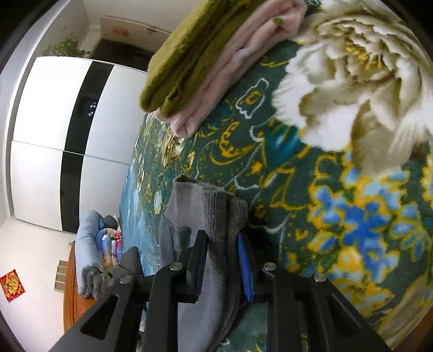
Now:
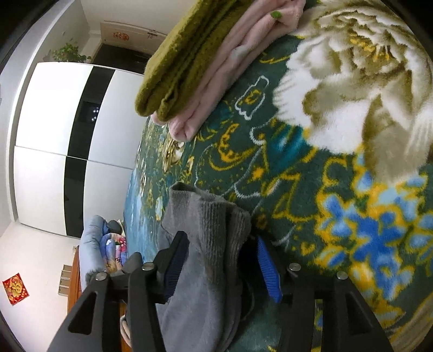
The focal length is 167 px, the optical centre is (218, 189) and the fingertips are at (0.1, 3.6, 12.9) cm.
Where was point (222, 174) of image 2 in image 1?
[223, 168]
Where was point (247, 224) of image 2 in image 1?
[244, 212]
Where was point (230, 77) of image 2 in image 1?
[232, 78]
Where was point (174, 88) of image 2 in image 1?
[178, 86]
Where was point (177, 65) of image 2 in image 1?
[181, 64]
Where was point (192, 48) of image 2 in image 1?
[196, 49]
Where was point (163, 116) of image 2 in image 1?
[166, 112]
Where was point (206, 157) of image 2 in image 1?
[207, 153]
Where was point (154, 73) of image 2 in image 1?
[159, 71]
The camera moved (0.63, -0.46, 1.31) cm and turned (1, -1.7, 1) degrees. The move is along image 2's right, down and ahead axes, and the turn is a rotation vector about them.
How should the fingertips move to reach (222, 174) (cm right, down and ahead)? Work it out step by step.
In image 1: (223, 168)
Lens distortion: small
With the camera's turn undone = (223, 168) rotated by (-1, 1.7, -1) degrees = (228, 171)
Shift in x = 228 - 222 = 6 px, too small to triangulate
Depth: about 18.2 cm
Right of the camera = (x - centre x) * depth / focal length = (222 - 218) * 18.2 / 167 = 0.4 cm
Down from the camera = (y - centre y) * depth / focal length = (174 - 189) * 18.2 / 167 = -1.6 cm
From the fingertips = (right, down, depth) - fingertips = (0.4, -1.6, 18.2) - (0.1, 3.6, 12.9) = (0.3, -5.2, 5.3) cm
If I closed now, would that point be between the fingertips? no
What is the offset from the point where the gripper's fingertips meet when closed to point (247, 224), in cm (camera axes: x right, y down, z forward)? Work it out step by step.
In image 1: (244, 212)
Lens distortion: small
With the camera's turn undone = (244, 212) rotated by (-1, 1.7, -1) degrees = (250, 215)
Shift in y = 215 - 224 = -9 px, too small to triangulate
Depth: about 12.0 cm
Right of the camera = (x - centre x) * depth / focal length = (247 - 218) * 12.0 / 167 = 2.1 cm
Down from the camera = (y - centre y) * depth / focal length = (224 - 189) * 12.0 / 167 = 2.5 cm
From the fingertips = (right, down, depth) - fingertips = (2.1, 2.5, 12.0) - (0.1, 3.6, 12.9) = (2.0, -1.1, -0.9) cm
If I closed now, would that point be between the fingertips? maybe
